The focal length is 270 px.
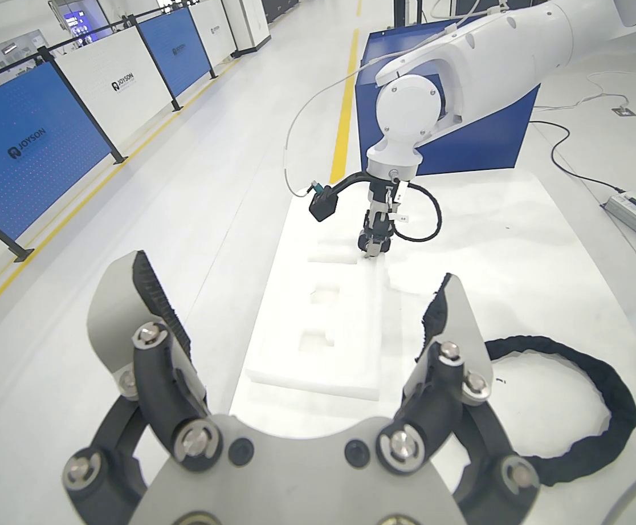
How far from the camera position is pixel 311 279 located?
519mm

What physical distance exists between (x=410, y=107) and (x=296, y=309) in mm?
344

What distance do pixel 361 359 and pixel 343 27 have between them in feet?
21.299

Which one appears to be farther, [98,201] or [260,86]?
[260,86]

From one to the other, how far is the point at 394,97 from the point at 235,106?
371.1 centimetres

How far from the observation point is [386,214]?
1.440ft

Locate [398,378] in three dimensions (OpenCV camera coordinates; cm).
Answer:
(11.7, 17.0, 40.4)

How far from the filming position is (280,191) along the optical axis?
6.260ft

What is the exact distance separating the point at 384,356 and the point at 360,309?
81 millimetres

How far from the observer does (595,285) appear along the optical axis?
44.3cm

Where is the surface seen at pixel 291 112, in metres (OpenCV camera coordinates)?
(-0.281, -1.608, 2.863)

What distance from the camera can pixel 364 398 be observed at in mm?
388

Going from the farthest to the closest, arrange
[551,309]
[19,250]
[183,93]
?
1. [183,93]
2. [19,250]
3. [551,309]

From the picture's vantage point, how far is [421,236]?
58.7 cm

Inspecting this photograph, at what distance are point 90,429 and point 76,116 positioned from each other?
2.959 metres

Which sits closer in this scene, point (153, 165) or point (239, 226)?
point (239, 226)

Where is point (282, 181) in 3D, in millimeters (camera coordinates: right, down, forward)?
(-261, -594, 1986)

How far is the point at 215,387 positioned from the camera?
1057 millimetres

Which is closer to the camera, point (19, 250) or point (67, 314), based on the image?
point (67, 314)

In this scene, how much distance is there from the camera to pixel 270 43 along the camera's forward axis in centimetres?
560.4

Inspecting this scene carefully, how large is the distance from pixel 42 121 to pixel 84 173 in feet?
1.806

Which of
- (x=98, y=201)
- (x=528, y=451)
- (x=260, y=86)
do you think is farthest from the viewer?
(x=260, y=86)

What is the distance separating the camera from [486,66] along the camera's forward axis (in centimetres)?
29.8
